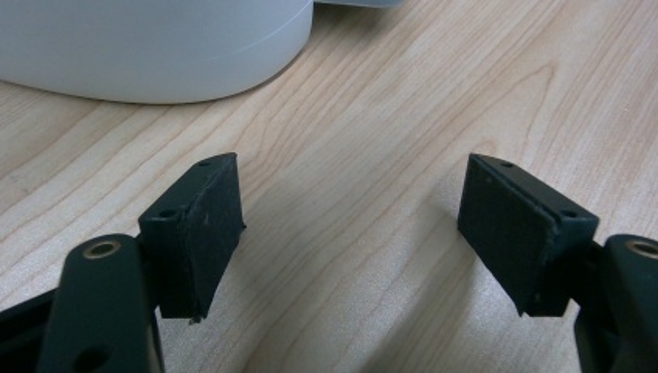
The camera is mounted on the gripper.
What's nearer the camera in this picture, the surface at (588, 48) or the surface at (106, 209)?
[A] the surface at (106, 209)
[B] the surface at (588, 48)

[A]

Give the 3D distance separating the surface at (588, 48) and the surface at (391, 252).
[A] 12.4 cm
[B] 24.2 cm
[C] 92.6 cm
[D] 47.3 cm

[A]

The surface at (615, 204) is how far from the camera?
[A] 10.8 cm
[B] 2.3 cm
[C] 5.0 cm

[A]

